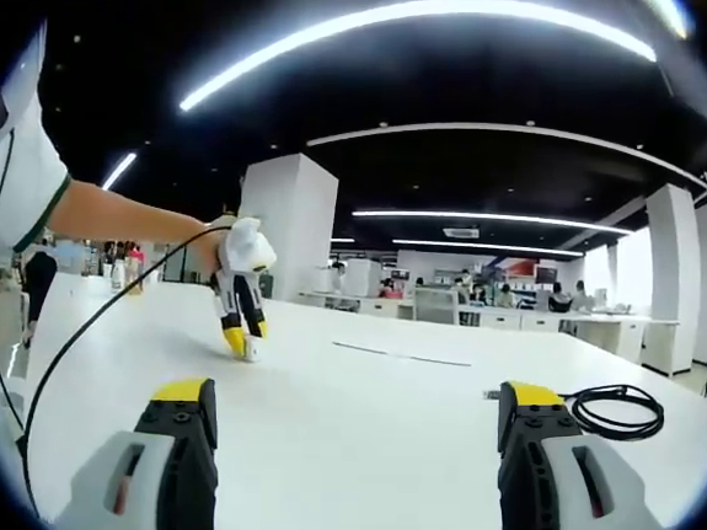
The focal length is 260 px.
How far would I have to move to get from the spot at [514, 180] to the spot at [261, 161] in a straight line? Answer in a sentence. A string stretched from the spot at [514, 180] to the spot at [261, 161] would measure 380cm.
Who's farther from the camera here, the spot at [293, 105] or the spot at [352, 461]? Answer in a sentence. Given the spot at [293, 105] and the spot at [352, 461], the farther one from the lens is the spot at [293, 105].
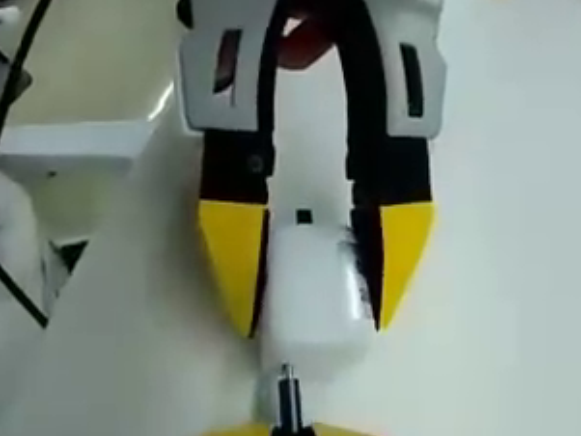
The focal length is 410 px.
How far would I have to move to get from the spot at [53, 379] to the spot at [410, 433] in a straight line? Answer in a sentence. A string stretched from the spot at [53, 379] to the spot at [410, 433] would measure 14cm.
Who's farther from the camera here, the spot at [410, 433] or the spot at [242, 433]? Answer in a sentence. Given the spot at [410, 433] and the spot at [242, 433], the farther one from the lens is the spot at [410, 433].
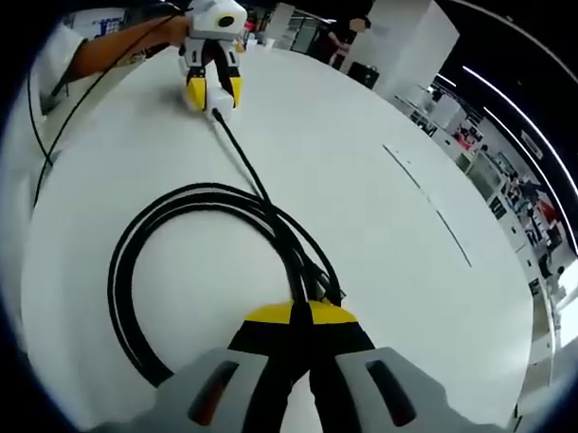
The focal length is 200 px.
How far would I have to move to get from the spot at [386, 312] to the spot at [197, 138] in a straight line? Answer in a sentence. A string stretched from the spot at [386, 312] to the spot at [197, 138] would measure 27cm.
Who's farther from the camera here, the spot at [386, 312] or the spot at [197, 138]? Answer in a sentence. Given the spot at [386, 312] and the spot at [197, 138], the farther one from the lens is the spot at [197, 138].
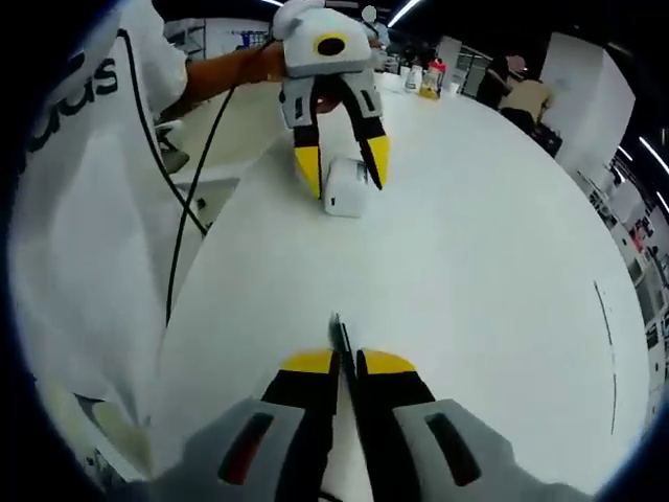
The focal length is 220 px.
How far would I have to move to get from the spot at [342, 194] to the spot at [433, 430] in a straight line? Answer in a sentence. A string stretched from the spot at [342, 194] to the spot at [433, 430] would measure 17cm.
Who's farther from the camera here, the spot at [301, 194] or the spot at [433, 430]? Answer in a sentence. Given the spot at [301, 194] and the spot at [433, 430], the farther one from the lens is the spot at [301, 194].
